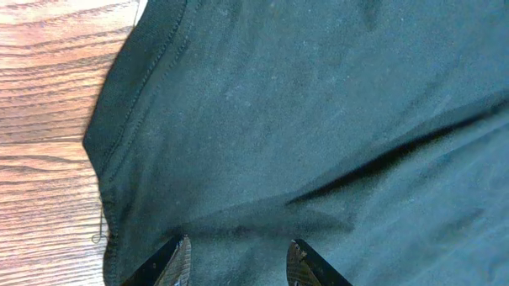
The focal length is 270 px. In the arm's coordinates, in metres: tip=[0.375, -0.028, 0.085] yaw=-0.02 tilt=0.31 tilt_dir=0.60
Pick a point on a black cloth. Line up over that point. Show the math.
Black cloth: at (300, 118)
Where the gripper would land: (204, 166)
Gap right in the image: about 0.069 m
Gap up in the image: about 0.029 m
Image right, in the arm's axes = (cos(yaw), sin(yaw)) = (cos(-0.02), sin(-0.02)) = (1.000, -0.020)
Image up, in the arm's axes = (-sin(yaw), cos(yaw)) = (0.020, 1.000)
Move = gap right * image right + gap up * image up = 0.069 * (1.000, -0.020) + 0.029 * (0.020, 1.000) = (0.070, 0.028) m
New position = tip + move = (0.375, -0.028) + (0.070, 0.028) = (0.445, 0.000) m
Distance to move = sqrt(0.070^2 + 0.028^2) = 0.075 m
Already lined up (within 0.02 m)? 0.075 >= 0.02, so no
